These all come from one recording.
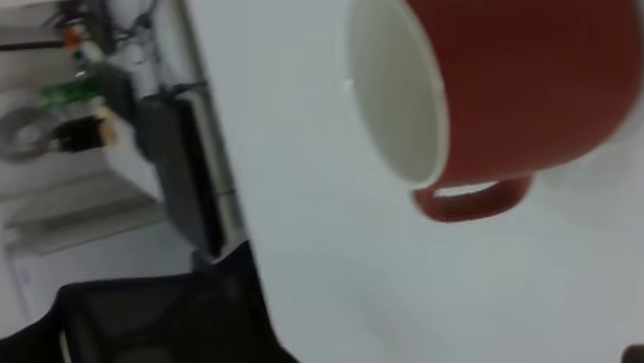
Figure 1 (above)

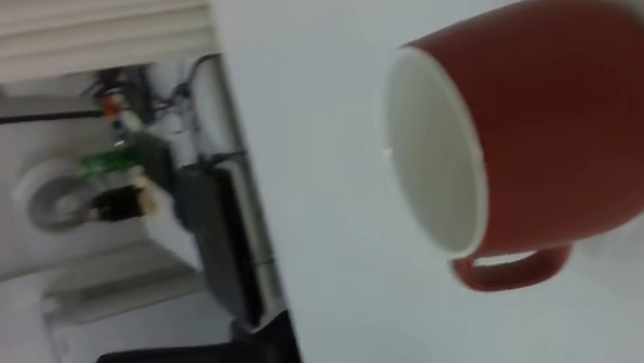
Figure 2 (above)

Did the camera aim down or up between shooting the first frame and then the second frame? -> up
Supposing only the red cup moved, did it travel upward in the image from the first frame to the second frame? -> no
